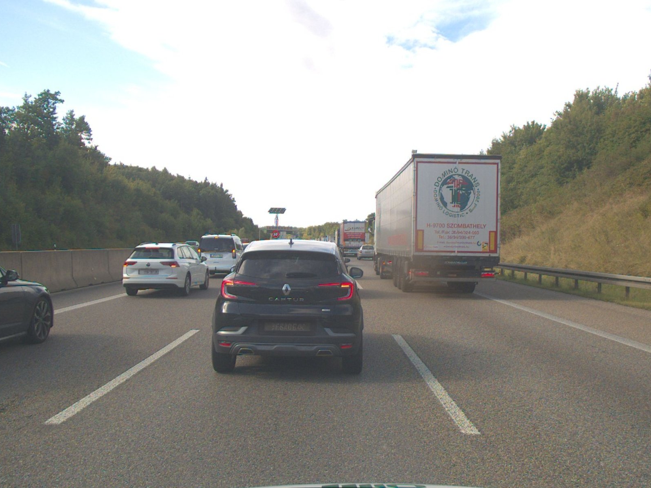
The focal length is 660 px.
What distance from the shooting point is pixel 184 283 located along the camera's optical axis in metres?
18.5

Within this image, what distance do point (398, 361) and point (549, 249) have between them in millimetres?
31870

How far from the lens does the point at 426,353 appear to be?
9.40 meters

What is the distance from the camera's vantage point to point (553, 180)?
178 ft

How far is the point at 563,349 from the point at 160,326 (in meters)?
7.02

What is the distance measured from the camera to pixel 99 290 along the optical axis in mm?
20763

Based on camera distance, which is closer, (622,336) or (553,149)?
(622,336)

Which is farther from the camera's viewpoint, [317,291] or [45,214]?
[45,214]

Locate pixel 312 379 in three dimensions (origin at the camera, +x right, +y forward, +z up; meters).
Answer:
(-0.14, 7.23, -1.42)

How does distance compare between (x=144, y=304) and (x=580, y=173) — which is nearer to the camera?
(x=144, y=304)

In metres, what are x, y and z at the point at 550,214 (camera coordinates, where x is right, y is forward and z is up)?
(16.11, 46.70, 2.05)

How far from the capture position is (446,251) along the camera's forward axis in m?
18.7

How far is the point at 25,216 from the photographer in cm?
6761

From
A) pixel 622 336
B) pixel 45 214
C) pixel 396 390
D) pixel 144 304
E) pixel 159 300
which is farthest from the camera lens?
pixel 45 214

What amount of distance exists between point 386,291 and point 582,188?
1290 inches

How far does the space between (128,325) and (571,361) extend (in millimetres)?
7758

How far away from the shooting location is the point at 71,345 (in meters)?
9.77

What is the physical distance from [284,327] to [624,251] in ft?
84.0

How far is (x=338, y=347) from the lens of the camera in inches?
284

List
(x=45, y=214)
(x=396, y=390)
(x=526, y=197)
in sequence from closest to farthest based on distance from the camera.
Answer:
(x=396, y=390)
(x=526, y=197)
(x=45, y=214)

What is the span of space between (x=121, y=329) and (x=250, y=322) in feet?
17.1

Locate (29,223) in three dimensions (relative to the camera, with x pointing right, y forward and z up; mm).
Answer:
(-28726, 64453, 1892)

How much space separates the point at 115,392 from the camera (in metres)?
6.77
